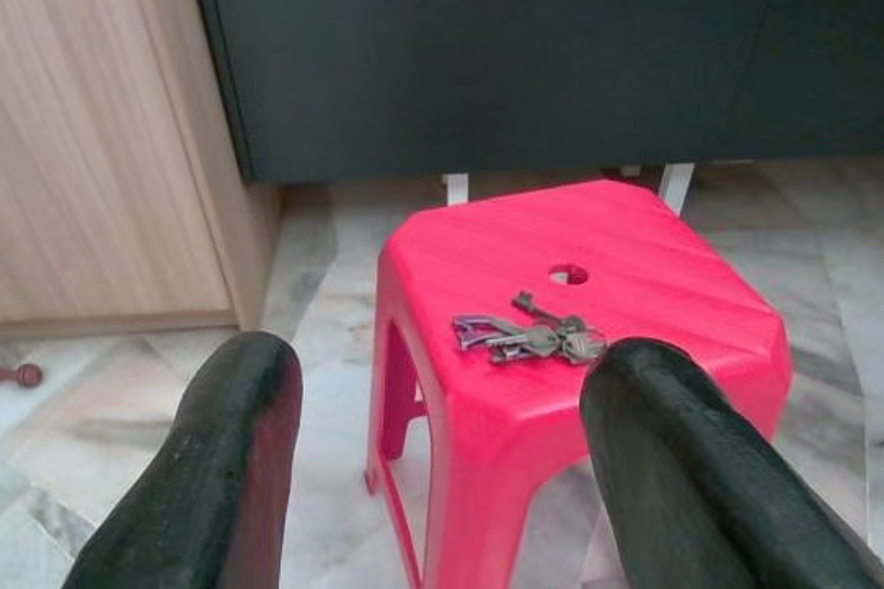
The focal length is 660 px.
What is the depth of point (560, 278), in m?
0.546
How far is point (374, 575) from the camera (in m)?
0.826
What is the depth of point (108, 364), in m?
1.116
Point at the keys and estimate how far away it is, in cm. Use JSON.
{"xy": [529, 336], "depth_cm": 46.2}
